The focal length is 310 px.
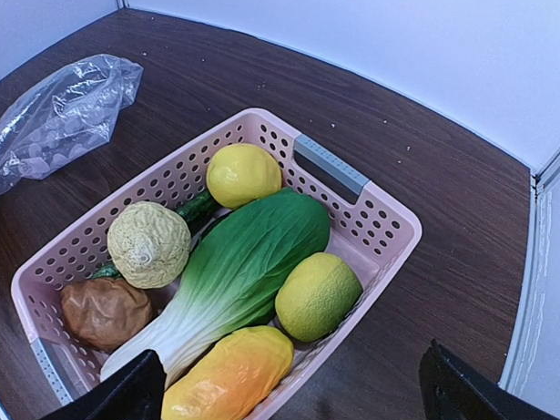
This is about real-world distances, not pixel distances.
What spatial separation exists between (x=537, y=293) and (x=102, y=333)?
492 millimetres

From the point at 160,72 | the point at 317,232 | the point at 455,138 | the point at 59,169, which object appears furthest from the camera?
the point at 160,72

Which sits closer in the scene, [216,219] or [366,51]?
[216,219]

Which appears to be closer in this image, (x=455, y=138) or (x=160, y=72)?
(x=455, y=138)

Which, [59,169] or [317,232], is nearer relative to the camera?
[317,232]

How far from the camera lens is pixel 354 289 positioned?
0.225 metres

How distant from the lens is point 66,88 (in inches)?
13.27

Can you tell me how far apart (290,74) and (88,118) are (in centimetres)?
32.9

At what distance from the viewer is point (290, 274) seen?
25.0 centimetres

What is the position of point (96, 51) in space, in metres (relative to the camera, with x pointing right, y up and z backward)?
(-0.416, 0.352, -0.546)

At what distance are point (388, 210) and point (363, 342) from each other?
12.4 cm

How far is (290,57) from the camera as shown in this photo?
0.525 m

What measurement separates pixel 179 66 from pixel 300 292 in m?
0.468

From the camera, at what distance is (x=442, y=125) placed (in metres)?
0.446

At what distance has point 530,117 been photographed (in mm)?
381

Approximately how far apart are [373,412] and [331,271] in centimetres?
14.1

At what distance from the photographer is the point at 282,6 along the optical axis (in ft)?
1.685

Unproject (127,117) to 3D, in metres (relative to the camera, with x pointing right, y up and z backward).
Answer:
(-0.230, 0.137, -0.414)

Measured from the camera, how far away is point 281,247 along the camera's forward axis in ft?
0.809

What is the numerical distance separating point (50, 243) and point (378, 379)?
308mm

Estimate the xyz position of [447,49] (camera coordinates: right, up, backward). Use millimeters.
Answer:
(270, 259, -402)

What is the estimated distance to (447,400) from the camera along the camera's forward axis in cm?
7.4

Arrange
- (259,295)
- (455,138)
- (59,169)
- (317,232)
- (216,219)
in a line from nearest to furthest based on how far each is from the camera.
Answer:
(259,295), (317,232), (216,219), (59,169), (455,138)
